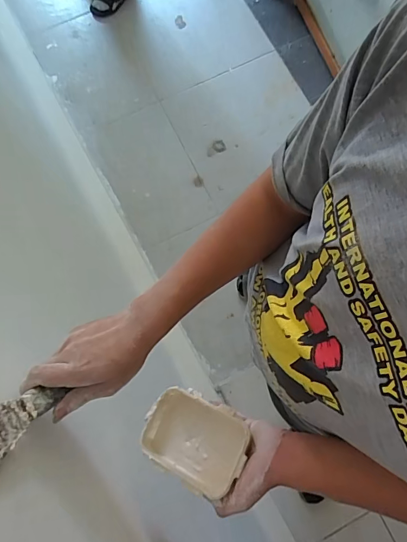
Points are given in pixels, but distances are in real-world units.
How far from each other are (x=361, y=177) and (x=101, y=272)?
1.371 meters

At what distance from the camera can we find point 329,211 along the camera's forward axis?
297 millimetres

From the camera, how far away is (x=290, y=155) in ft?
1.313

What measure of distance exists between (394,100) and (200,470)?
0.500 m

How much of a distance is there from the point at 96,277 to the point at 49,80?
964mm

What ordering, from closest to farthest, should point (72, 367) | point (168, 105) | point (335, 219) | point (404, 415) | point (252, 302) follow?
point (404, 415)
point (335, 219)
point (72, 367)
point (252, 302)
point (168, 105)

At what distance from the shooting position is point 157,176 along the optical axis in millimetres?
1651

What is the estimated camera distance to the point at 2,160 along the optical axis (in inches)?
61.40

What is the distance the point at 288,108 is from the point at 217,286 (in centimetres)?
145.3

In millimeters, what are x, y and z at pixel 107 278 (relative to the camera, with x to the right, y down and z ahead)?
(-364, 23, 1519)

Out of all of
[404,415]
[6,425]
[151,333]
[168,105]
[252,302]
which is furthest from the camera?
[168,105]

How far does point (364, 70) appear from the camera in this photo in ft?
0.865

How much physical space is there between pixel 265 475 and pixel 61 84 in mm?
1812

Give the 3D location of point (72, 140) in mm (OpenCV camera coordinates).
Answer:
(-576, -585, 1715)

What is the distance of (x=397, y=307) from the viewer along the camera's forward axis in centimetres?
23.7

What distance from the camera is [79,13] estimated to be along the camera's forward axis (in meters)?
1.843

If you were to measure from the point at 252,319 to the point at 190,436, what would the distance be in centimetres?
19.9

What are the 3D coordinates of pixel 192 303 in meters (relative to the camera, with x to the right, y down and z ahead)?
(-0.012, 0.038, 0.480)

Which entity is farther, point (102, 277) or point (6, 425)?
point (102, 277)

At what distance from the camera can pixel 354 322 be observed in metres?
0.278

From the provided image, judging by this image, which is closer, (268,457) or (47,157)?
(268,457)

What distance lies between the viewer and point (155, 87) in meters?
1.721

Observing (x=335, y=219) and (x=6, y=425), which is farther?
(x=6, y=425)
